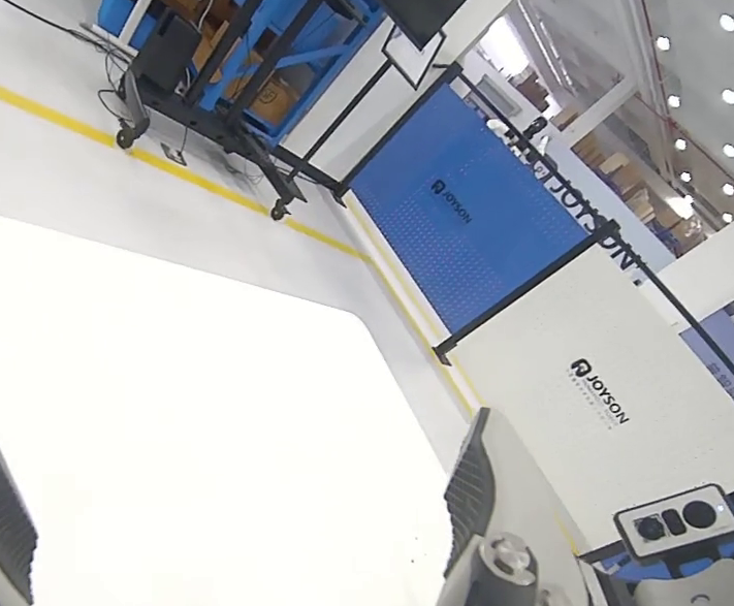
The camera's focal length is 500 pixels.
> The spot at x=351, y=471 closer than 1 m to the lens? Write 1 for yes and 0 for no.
1
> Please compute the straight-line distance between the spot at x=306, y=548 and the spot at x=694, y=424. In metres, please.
about 2.735 m
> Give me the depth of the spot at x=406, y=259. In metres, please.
about 3.442 m
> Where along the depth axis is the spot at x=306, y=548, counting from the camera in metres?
about 0.361 m
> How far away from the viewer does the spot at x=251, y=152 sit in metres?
about 2.605 m
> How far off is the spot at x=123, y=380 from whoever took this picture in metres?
about 0.321 m
